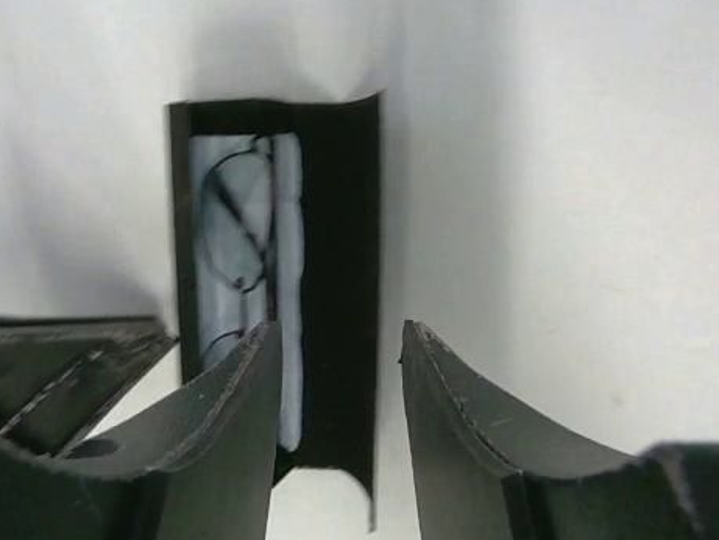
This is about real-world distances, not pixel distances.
The distance of the spot at pixel <270, 181> from the spot at pixel <41, 38> is about 6.4 inches.
Out of the spot at pixel <258, 508> and the spot at pixel <41, 38>, the one further from the camera is the spot at pixel <41, 38>.
The camera's distance to the spot at pixel <46, 294> is greater than its distance to the spot at pixel <506, 222> by 4.0 inches.
The spot at pixel <365, 217> sits 9.5 inches from the camera.
